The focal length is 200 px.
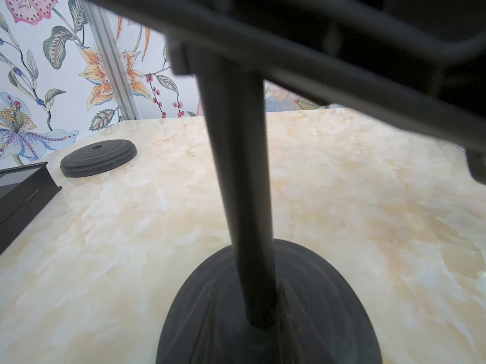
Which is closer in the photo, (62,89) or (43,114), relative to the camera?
(43,114)

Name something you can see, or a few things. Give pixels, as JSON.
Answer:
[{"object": "thin pole", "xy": [236, 157]}]

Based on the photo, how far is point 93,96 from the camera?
21.95 inches

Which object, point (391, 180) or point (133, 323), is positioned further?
point (391, 180)

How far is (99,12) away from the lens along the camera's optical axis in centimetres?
54.3

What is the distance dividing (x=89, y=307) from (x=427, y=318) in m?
0.213

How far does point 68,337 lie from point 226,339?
0.109 m

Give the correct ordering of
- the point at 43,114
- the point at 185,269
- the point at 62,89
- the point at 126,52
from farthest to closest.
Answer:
the point at 126,52 → the point at 62,89 → the point at 43,114 → the point at 185,269

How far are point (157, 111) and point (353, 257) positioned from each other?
66.9 centimetres

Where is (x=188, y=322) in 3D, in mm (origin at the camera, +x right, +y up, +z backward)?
(-19, -45, -71)

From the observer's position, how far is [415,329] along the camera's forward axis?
0.112 m

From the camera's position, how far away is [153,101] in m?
0.643

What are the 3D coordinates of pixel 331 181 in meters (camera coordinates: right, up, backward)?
(0.104, 0.001, -0.238)

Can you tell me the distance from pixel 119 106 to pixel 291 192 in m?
0.636

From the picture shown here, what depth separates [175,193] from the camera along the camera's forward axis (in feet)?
0.829

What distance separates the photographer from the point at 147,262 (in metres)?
0.171

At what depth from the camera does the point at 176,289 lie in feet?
0.486

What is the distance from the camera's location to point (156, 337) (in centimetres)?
12.4
